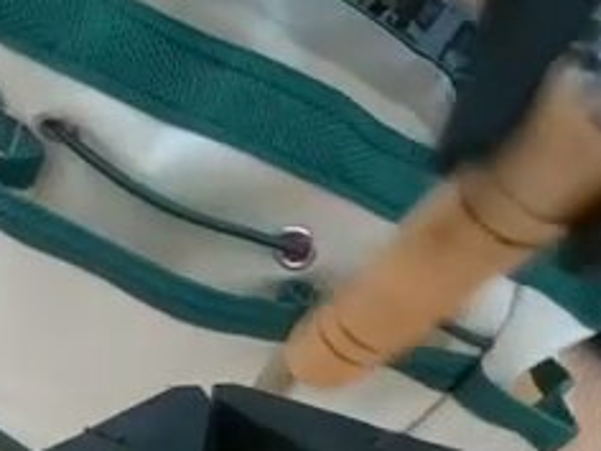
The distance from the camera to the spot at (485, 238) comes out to 5.3 inches.
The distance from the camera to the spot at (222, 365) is 7.3 inches.
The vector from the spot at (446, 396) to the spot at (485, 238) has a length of 2.3 inches.
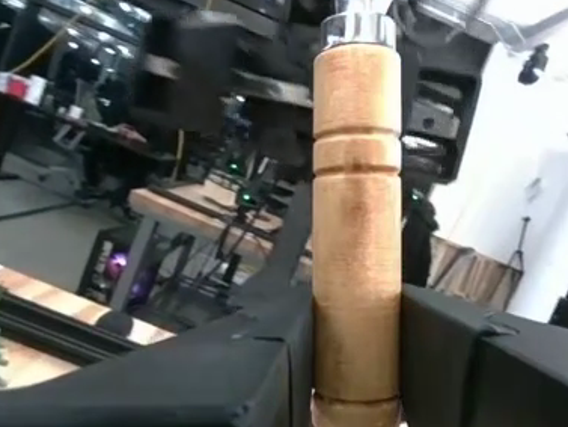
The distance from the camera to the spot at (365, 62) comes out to 3.7 inches.
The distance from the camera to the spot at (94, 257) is 95.0 inches.
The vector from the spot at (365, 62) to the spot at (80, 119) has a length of 160.1 inches.
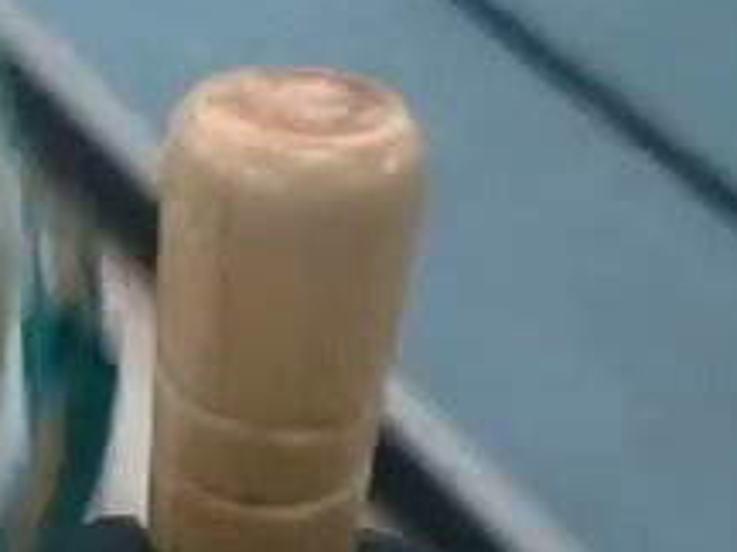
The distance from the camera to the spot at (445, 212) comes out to 67.9 inches.
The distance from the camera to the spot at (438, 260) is 65.4 inches.
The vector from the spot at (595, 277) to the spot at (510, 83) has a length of 15.7 inches.
